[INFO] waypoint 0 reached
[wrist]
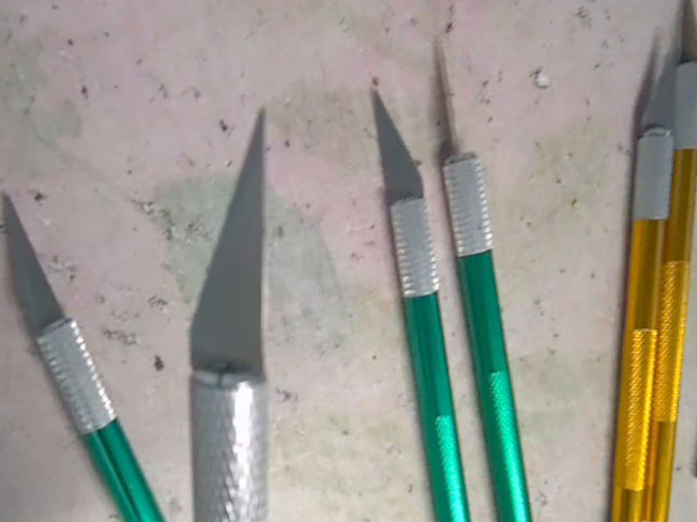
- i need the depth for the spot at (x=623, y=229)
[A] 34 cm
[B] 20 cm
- B
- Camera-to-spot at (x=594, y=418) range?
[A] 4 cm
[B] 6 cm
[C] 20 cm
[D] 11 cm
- C
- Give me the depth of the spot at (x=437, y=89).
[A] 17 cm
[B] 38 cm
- A
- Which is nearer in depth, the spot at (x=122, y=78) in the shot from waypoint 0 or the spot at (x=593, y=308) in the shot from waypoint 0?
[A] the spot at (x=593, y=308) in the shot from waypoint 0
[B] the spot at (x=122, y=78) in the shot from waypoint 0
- B
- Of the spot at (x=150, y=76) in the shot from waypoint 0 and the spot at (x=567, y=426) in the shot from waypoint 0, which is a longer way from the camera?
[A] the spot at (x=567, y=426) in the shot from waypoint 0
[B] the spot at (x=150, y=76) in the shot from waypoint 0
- A
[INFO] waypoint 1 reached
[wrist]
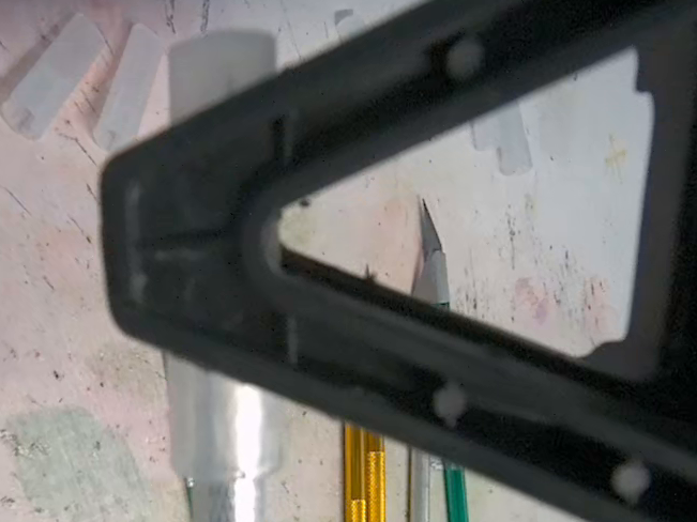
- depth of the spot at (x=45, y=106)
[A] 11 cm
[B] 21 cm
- B
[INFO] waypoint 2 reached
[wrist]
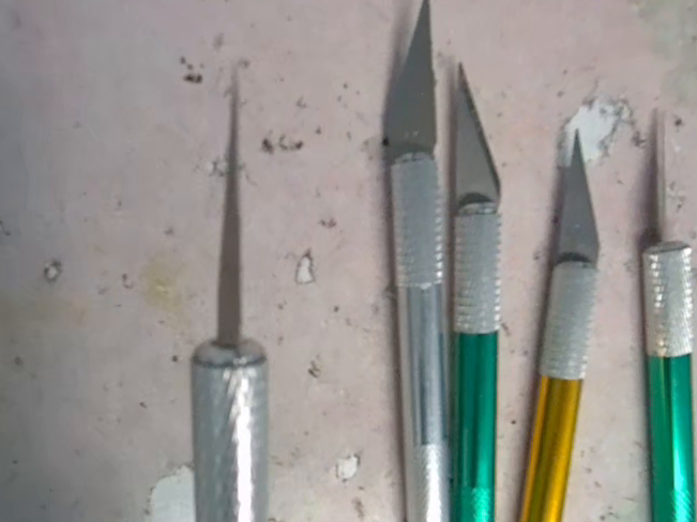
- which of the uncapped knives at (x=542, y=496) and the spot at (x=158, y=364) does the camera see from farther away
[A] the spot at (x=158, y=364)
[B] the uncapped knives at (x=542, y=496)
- B
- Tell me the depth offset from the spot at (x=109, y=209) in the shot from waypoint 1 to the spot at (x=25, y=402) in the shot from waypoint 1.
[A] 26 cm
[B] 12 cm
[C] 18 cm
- B
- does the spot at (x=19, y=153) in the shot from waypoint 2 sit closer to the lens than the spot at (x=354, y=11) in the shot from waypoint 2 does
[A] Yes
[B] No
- A
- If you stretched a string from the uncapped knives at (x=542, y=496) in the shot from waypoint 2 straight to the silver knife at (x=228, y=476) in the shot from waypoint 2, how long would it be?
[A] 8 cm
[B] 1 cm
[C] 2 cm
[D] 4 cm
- A
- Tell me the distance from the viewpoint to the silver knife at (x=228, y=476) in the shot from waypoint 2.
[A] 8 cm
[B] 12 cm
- A
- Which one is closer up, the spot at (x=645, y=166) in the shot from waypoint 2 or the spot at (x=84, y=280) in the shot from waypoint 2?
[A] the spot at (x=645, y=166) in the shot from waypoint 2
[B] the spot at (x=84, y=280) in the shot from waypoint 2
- B
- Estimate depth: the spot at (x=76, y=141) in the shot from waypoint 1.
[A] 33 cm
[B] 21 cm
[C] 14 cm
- B
